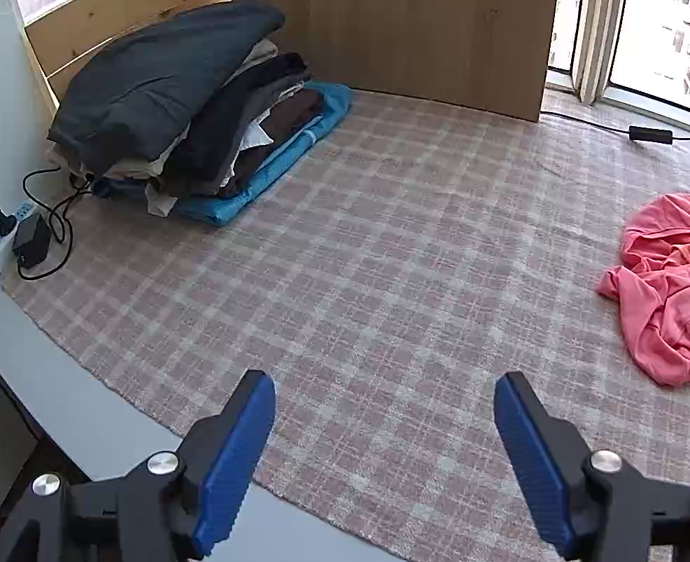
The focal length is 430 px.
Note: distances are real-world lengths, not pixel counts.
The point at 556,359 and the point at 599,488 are 0.280 meters apart.
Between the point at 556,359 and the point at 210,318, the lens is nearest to the point at 556,359.
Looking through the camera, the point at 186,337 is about 0.373 meters away.
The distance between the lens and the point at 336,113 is 0.572 meters.
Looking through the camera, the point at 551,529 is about 0.066 meters away.
